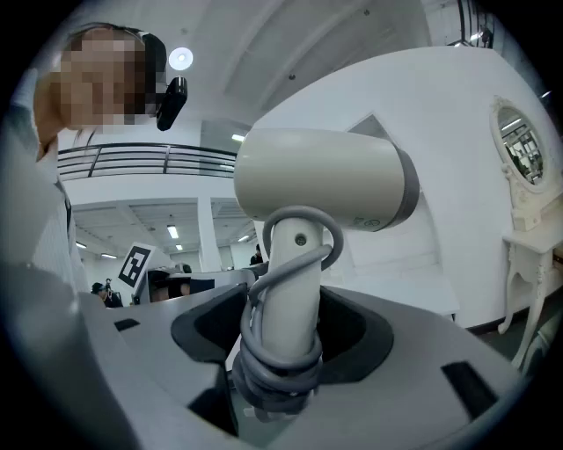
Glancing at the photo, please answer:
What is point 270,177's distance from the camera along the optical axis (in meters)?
0.076

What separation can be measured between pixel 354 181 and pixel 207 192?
8.246 ft

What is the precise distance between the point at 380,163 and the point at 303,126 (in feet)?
5.753

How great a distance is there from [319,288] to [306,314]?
0.018m

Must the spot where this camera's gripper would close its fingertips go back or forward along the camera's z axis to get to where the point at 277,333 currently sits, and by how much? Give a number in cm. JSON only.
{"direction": "back", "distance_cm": 4.3}

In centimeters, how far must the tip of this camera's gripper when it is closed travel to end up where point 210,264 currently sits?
212.2

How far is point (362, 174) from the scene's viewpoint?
6.9 centimetres

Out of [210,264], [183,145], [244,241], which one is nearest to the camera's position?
[210,264]

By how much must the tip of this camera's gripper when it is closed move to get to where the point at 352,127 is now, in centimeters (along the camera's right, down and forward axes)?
(52.6, -76.3, 67.8)

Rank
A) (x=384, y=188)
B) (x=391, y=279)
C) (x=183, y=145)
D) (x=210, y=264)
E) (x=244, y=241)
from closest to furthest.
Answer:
(x=384, y=188) < (x=391, y=279) < (x=210, y=264) < (x=183, y=145) < (x=244, y=241)

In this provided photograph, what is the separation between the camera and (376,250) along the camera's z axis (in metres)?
0.948

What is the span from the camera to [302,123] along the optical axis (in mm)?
1405

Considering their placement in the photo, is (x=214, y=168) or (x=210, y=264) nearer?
(x=210, y=264)

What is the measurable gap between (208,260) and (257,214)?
84.44 inches

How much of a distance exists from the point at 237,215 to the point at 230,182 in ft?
4.584

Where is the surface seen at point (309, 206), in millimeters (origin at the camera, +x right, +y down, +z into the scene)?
(17, -10, 79)

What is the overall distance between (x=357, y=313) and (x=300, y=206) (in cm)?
6.3

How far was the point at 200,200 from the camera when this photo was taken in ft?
6.616

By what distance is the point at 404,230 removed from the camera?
784 millimetres

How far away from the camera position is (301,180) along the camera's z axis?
0.075 m

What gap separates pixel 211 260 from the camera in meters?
1.862

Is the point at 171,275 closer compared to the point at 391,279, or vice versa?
the point at 171,275

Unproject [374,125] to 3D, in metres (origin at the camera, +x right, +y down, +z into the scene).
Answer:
(0.712, -0.757, 0.761)

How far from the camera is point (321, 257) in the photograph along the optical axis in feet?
0.243

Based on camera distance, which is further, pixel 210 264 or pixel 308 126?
pixel 210 264

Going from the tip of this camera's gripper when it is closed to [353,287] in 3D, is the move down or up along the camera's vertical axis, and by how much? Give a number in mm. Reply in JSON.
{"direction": "down", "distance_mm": 425}

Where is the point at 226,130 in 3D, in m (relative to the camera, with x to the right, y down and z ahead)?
(-1.630, -2.735, 3.284)
